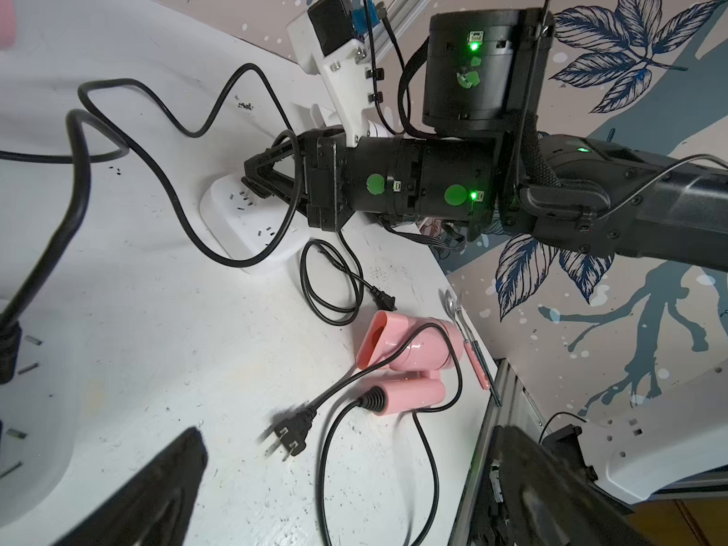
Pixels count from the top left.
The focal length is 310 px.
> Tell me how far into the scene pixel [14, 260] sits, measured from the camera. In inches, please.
7.1 in
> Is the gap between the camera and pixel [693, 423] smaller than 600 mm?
yes
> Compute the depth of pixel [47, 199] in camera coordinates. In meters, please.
0.205 m
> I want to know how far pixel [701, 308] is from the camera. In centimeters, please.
52.6 cm
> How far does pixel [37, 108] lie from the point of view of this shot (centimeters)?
22.3 cm
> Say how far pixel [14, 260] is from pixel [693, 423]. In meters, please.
0.544 m
